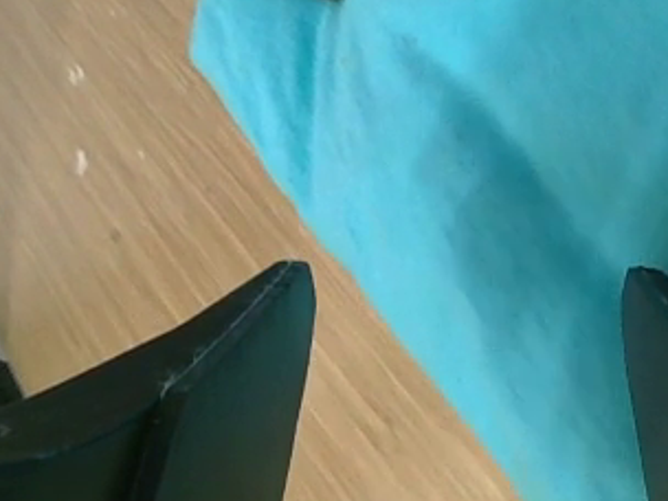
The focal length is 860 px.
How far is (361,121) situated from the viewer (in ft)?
0.646

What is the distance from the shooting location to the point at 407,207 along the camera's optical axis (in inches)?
7.24

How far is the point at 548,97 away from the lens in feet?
0.502

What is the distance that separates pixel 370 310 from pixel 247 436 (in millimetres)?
152

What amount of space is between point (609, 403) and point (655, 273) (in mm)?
32

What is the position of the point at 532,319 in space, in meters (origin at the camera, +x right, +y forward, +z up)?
(0.038, 0.160, -0.013)

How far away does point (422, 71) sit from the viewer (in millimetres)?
177

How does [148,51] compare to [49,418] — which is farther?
[148,51]

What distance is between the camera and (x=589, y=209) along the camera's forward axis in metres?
0.150

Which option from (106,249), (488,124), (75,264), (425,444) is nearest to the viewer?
(488,124)

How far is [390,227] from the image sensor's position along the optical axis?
0.628 feet

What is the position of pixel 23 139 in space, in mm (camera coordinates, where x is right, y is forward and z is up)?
(-168, 501, 62)

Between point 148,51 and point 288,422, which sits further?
point 148,51

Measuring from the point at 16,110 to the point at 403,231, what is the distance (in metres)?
0.374

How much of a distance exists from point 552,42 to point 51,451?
11.2cm

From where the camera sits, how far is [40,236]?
51.0cm

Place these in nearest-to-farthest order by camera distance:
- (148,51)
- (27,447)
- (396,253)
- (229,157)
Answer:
(27,447)
(396,253)
(229,157)
(148,51)

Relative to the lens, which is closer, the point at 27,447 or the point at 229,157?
the point at 27,447

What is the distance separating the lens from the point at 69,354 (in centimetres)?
51.2

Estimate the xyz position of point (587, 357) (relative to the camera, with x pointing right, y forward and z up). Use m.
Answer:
(0.046, 0.153, -0.019)

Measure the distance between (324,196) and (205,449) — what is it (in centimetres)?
13.0

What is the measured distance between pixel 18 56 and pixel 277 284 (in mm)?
396

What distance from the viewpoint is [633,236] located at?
0.142 metres
